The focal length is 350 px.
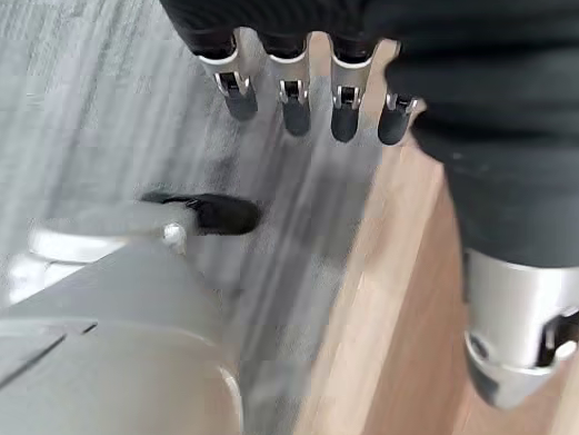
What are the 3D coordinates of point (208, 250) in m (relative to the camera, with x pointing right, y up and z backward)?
(-0.134, -0.056, -0.596)

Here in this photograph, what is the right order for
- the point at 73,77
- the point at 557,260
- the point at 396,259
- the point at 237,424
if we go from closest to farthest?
the point at 557,260
the point at 237,424
the point at 73,77
the point at 396,259

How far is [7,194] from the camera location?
530 mm

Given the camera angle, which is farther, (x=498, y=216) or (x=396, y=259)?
(x=396, y=259)

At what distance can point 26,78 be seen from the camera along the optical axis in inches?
20.51

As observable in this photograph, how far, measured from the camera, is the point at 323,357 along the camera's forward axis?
2.189 ft

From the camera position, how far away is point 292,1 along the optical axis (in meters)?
0.074

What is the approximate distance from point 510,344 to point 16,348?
0.627 feet

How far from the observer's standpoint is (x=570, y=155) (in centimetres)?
4.7

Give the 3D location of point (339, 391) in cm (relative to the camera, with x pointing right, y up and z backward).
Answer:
(9.2, -31.5, -62.5)

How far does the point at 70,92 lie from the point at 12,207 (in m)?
0.183

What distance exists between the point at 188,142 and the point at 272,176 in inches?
5.69

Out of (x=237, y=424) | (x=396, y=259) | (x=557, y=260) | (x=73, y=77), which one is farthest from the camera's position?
(x=396, y=259)

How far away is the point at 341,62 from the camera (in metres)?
0.154

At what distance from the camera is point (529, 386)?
76mm

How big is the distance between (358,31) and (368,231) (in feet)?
1.937

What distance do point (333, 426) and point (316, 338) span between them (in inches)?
6.12

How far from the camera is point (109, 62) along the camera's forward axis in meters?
0.539

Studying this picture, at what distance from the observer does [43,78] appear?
52.5 centimetres

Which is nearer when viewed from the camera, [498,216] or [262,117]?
[498,216]

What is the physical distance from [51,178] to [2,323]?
0.421 m

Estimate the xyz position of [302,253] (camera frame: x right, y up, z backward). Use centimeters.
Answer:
(2.5, -6.5, -63.9)
